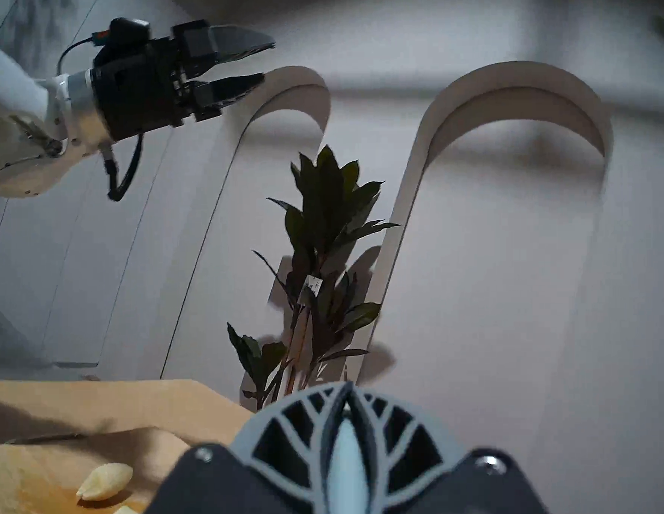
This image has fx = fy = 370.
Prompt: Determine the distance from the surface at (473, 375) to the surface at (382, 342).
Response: 0.43 m

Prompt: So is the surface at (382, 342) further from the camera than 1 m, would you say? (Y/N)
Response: Y

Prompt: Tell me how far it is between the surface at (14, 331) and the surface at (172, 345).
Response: 0.89 m

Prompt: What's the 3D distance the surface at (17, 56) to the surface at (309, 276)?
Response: 1.88 m

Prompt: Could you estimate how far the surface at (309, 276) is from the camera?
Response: 1.49 m

